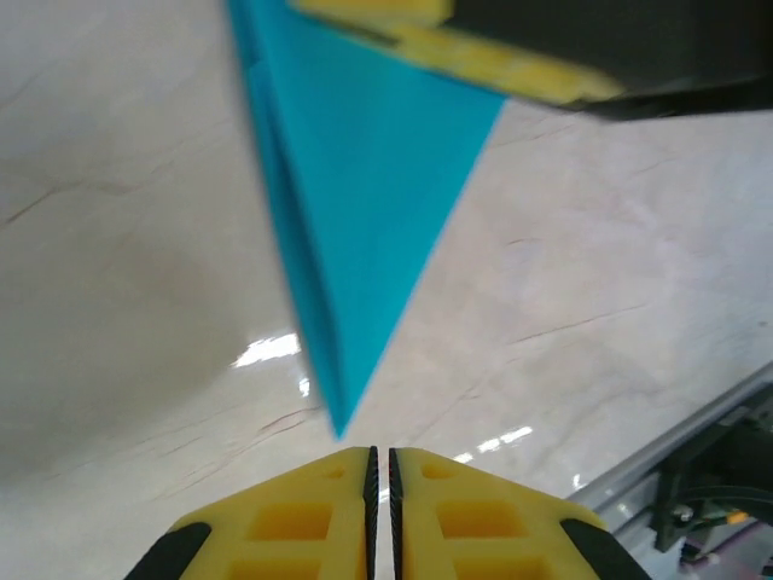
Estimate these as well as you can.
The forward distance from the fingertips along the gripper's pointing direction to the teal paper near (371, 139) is 2.1 in.
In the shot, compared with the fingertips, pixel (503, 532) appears lower.
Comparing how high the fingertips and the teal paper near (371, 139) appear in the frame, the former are lower.
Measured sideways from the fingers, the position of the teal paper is 0.1 in left.
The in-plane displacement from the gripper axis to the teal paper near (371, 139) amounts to 0.1 in left and 2.2 in up.
